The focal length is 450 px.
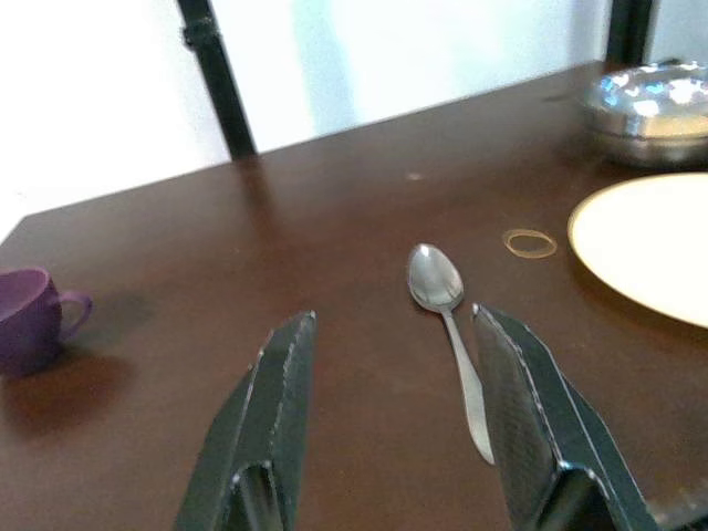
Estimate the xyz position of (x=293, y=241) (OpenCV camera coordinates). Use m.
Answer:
(-0.067, -0.023, 0.466)

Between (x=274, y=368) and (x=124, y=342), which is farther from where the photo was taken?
(x=124, y=342)

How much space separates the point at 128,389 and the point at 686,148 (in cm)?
53.6

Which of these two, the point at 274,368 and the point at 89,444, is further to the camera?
the point at 89,444

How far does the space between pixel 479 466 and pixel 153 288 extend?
1.129ft

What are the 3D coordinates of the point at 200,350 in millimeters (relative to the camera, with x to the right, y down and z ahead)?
(-124, 68, 356)

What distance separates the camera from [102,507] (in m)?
0.259

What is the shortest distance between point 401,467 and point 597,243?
23.2cm

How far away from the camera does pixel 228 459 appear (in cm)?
6.7

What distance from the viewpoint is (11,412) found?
33.6 centimetres

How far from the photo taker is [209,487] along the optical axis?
65 mm

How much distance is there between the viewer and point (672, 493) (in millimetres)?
213

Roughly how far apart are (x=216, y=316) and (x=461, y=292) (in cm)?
20.6

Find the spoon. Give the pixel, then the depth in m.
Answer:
[448, 322], 0.323 m

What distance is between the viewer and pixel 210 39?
0.714 m

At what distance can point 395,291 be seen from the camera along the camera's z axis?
368 mm

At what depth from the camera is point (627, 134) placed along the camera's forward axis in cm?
44.9

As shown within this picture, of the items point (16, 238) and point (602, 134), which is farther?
point (16, 238)
